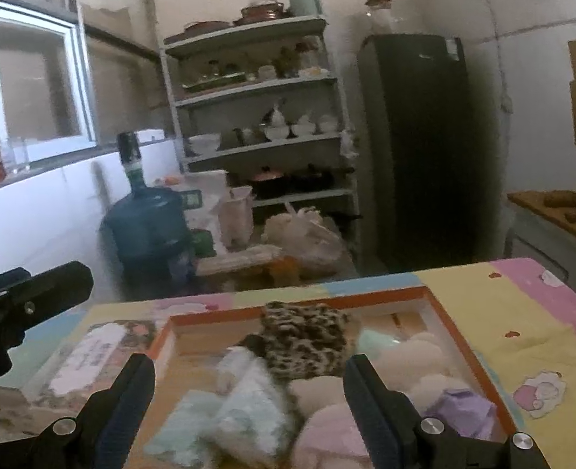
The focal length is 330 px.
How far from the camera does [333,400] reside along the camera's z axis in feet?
0.677

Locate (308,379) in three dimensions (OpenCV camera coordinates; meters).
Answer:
(0.017, 0.106, 0.230)

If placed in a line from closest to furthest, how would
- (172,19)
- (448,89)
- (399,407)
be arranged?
(399,407), (448,89), (172,19)

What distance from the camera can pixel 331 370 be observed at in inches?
9.41

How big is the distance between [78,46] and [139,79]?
81.8cm

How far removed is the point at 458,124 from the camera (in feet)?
5.449

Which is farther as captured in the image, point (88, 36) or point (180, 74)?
point (180, 74)

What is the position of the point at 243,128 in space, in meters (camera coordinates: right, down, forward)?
(-0.260, -0.657, 1.977)

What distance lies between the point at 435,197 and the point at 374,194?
0.476 m

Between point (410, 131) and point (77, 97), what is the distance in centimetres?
162.1

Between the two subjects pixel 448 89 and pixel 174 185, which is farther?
pixel 448 89

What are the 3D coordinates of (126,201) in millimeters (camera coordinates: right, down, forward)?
(-520, -119, 993)

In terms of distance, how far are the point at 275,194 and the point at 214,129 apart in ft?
2.068

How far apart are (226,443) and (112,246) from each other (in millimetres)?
1001

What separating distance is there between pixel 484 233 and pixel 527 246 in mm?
1126

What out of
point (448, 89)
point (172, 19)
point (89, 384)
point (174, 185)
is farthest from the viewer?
point (172, 19)

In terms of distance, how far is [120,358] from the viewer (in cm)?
25.8

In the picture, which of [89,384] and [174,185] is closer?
[89,384]

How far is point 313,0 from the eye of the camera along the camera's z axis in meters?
1.611

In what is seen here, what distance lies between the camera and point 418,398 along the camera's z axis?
182 millimetres

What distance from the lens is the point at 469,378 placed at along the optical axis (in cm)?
23.2

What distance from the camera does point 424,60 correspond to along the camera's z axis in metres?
1.539

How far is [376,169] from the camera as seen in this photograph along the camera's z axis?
2.075m
